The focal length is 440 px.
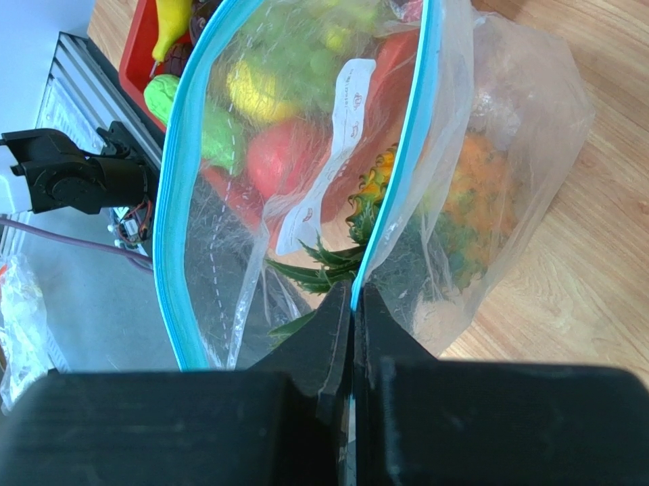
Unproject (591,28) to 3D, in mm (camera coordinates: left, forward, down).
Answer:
(-176, 274, -142)

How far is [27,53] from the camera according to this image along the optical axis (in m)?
0.700

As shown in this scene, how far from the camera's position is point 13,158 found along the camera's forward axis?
464 mm

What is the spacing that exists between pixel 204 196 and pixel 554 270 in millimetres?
246

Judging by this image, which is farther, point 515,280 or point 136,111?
point 136,111

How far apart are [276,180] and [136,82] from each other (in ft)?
1.136

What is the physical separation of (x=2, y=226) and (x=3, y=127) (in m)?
0.256

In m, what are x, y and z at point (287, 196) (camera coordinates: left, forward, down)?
(0.017, 0.204, -0.022)

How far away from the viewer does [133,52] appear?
45.9 cm

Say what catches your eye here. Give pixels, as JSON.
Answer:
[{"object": "blue zipper", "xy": [414, 131]}, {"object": "pineapple", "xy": [478, 202]}]

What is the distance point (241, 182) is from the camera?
8.12 inches

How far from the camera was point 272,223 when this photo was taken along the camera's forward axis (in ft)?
0.669

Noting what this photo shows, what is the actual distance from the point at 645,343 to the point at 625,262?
5.5cm

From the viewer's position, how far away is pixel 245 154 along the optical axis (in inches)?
8.04

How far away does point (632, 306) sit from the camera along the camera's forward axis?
276mm

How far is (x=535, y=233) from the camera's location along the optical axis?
1.012 feet

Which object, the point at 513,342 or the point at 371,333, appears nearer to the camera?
the point at 371,333

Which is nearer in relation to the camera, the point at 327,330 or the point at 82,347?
the point at 327,330
